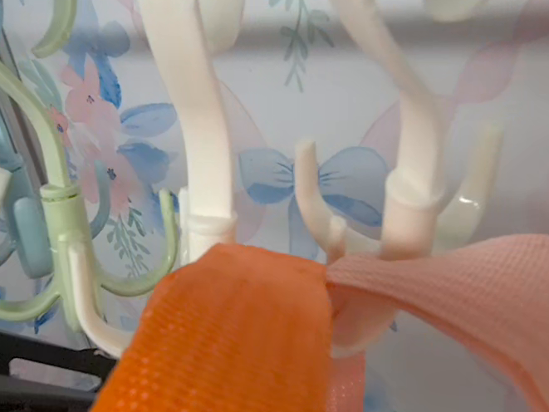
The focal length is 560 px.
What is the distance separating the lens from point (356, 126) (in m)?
0.423

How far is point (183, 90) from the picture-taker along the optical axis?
0.124 metres

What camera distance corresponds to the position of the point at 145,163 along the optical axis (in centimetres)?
58.4

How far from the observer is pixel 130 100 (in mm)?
554

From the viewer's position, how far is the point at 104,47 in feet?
1.781

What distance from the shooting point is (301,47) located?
0.422 meters

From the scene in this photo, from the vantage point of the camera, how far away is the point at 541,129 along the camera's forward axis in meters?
0.351

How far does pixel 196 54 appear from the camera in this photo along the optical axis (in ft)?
0.391

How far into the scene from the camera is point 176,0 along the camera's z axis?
0.387ft
